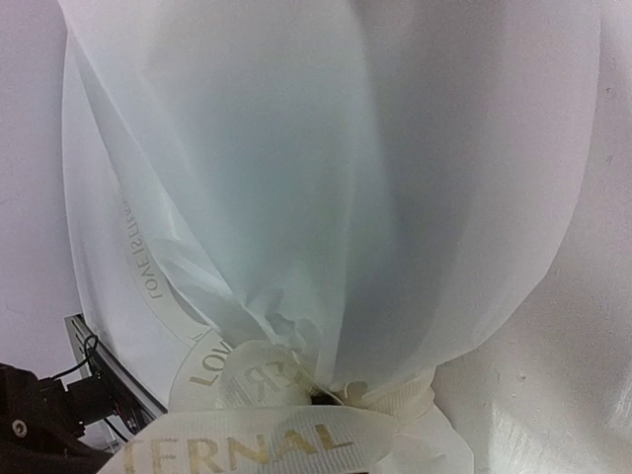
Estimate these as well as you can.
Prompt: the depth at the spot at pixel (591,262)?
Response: Looks like 7.4 cm.

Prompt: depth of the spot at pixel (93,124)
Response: I'd say 31.4 cm.

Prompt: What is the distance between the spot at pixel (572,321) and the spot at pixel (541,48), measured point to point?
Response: It's about 8.1 cm.

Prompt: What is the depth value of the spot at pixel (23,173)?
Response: Roughly 41.3 cm from the viewpoint.

